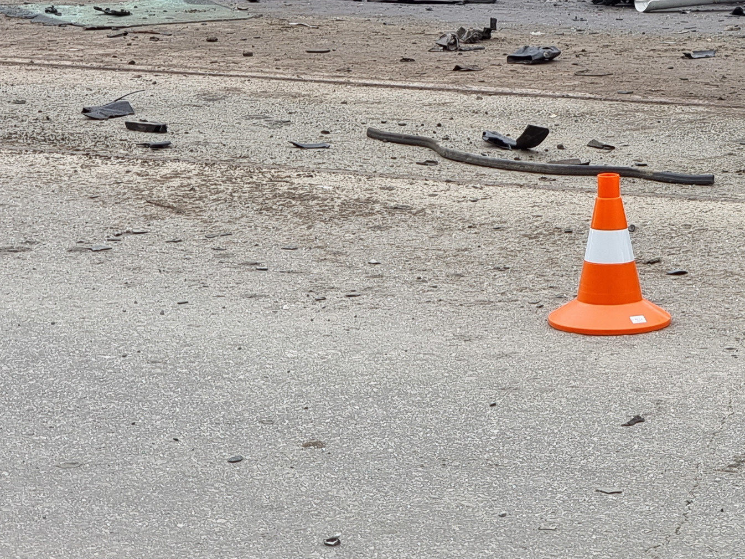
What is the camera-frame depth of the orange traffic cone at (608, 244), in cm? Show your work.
Opposite edges: (609, 172), (609, 335)
True size parallel to the image plane ≈ 37.3 cm
Apparent size = 335 - 172 = 163 px
Focal length ≈ 2050 px
Distance from the camera = focal length × true size / apparent size = 2050 × 37.3 / 163 = 469.1 cm
